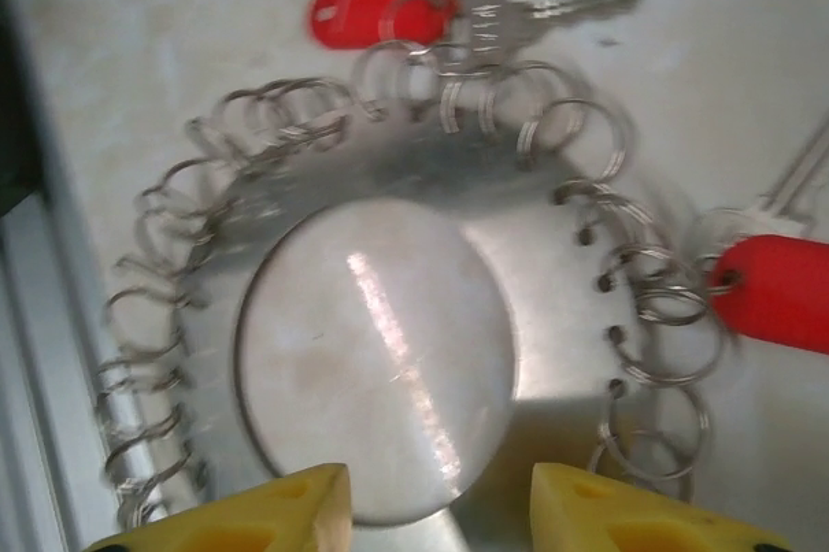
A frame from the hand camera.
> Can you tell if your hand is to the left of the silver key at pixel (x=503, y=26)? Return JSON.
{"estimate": true}
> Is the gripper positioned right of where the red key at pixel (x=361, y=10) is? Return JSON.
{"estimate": true}
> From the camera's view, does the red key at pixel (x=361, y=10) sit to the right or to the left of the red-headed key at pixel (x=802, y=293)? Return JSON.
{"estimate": "left"}
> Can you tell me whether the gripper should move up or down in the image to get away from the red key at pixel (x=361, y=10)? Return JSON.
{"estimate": "down"}
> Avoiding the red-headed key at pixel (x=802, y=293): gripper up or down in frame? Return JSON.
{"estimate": "down"}
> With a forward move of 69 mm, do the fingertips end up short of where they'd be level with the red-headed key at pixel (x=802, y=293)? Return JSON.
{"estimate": false}
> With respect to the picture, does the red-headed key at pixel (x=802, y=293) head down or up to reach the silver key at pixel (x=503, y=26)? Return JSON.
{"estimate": "up"}
